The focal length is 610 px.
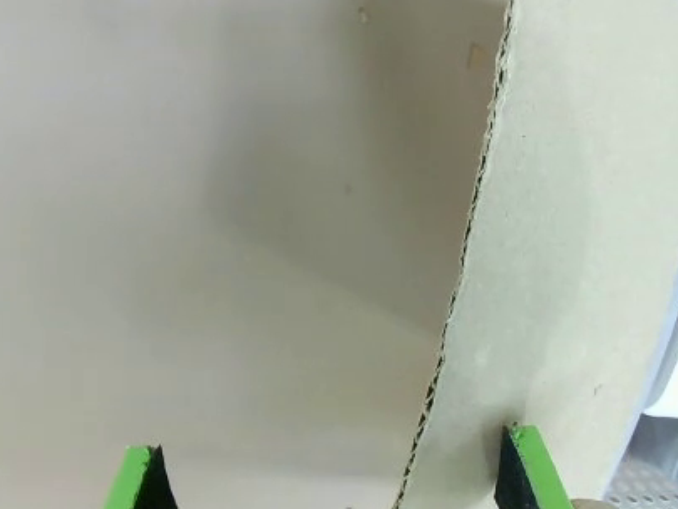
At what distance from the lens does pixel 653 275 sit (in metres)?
0.15

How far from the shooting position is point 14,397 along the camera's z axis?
0.28 metres

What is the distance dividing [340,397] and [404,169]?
11.7 centimetres

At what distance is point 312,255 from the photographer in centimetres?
28.0

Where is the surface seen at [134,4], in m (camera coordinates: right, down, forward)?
(-0.087, -0.110, 0.239)

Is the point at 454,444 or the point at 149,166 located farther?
the point at 149,166

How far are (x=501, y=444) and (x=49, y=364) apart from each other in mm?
234

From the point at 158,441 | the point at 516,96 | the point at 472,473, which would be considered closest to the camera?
the point at 516,96

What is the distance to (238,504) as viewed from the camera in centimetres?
31.5

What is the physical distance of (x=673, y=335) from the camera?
8.98 inches

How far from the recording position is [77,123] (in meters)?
0.25

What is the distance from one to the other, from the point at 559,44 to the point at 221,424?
249 mm

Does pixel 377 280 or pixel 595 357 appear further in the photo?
pixel 377 280

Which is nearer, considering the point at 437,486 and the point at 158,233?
the point at 437,486

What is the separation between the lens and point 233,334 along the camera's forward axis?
0.29 metres

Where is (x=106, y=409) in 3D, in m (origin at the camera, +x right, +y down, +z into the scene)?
(-0.119, 0.080, 0.290)

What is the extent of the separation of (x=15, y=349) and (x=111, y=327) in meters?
0.06

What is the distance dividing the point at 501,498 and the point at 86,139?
8.73 inches

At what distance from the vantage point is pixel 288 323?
288 millimetres

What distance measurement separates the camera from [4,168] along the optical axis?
25.1cm

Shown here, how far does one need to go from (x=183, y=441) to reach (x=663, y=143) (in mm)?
262

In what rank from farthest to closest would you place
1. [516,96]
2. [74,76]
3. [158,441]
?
[158,441] > [74,76] > [516,96]

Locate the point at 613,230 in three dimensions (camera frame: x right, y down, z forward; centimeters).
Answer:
(6.6, -0.6, 13.7)
